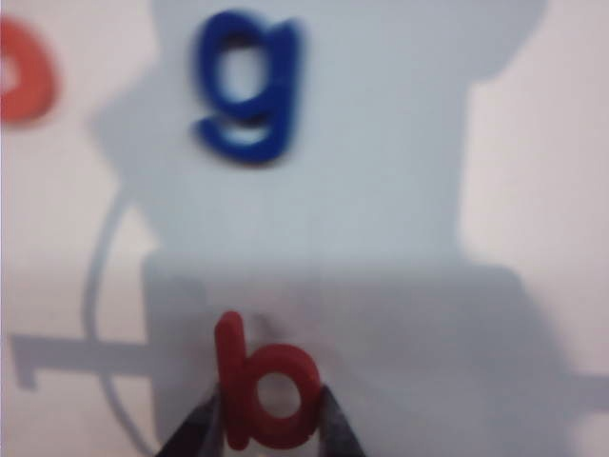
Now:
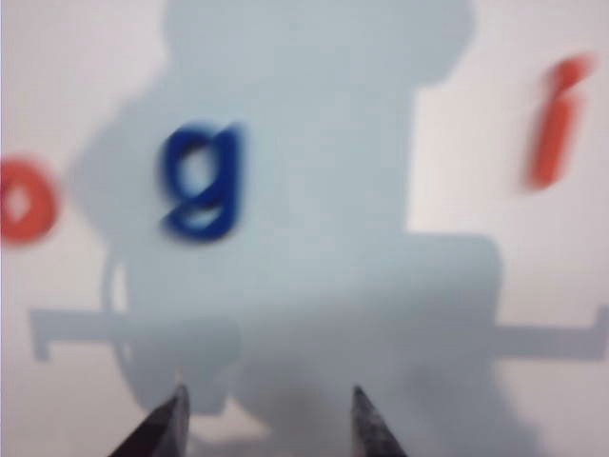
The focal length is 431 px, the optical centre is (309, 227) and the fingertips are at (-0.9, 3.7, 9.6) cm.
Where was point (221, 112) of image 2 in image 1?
out of view
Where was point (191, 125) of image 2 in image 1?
[238, 11]
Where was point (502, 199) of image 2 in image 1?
out of view
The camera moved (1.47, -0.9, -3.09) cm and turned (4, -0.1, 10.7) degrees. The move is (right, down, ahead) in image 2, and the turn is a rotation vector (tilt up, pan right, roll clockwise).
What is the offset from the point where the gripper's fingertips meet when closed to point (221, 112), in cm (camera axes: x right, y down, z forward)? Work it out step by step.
In image 1: out of view, so can't triangulate
Depth by eye ≈ 12.6 cm
Right of the camera = (x − centre x) × depth ÷ focal length = (221 − 309) × 12.6 ÷ 431 = -2.6 cm
Down from the camera = (y − centre y) × depth ÷ focal length = (112 − 227) × 12.6 ÷ 431 = -3.4 cm
Offset = (right, down, depth) − fingertips = (-2.6, -3.4, 12.6) − (-0.9, 3.7, 9.6) = (-1.7, -7.1, 3.0) cm
Would closing now pinch that exact spot? no
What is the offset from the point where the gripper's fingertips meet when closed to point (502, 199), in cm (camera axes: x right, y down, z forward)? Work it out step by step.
In image 1: out of view, so can't triangulate
Depth by eye ≈ 12.7 cm
Right of the camera = (x − centre x) × depth ÷ focal length = (502 − 309) × 12.7 ÷ 431 = 5.7 cm
Down from the camera = (y − centre y) × depth ÷ focal length = (199 − 227) × 12.7 ÷ 431 = -0.8 cm
Offset = (right, down, depth) − fingertips = (5.7, -0.8, 12.7) − (-0.9, 3.7, 9.6) = (6.6, -4.5, 3.1) cm
Would closing now pinch that exact spot? no
